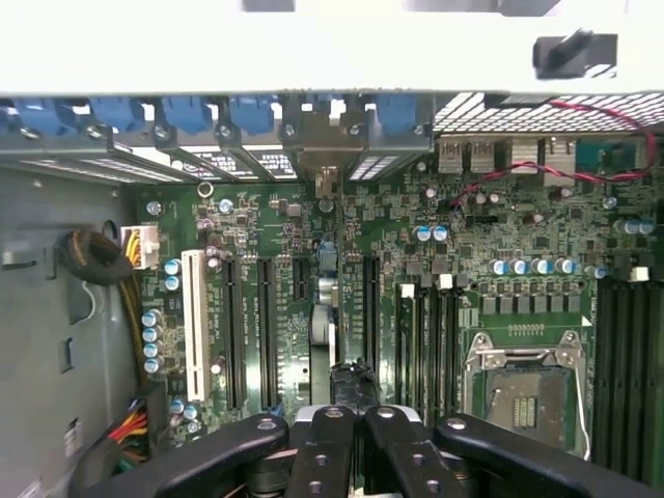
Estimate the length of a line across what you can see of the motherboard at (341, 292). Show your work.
Real size ≈ 27.4 cm
Endpoints: (142, 286), (597, 300)
Size in pixels = √((597 - 142)² + (300 - 286)²) = 455 px
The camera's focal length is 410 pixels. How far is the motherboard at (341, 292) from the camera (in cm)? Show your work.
Depth = focal length · real size / size in pixels = 410 · 27.4 / 455 = 24.7 cm
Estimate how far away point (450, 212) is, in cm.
24.0
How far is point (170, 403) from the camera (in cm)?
24.1
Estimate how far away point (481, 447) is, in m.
0.09
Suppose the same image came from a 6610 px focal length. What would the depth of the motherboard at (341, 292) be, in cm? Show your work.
Depth = focal length · real size / size in pixels = 6610 · 27.4 / 455 = 398.1 cm
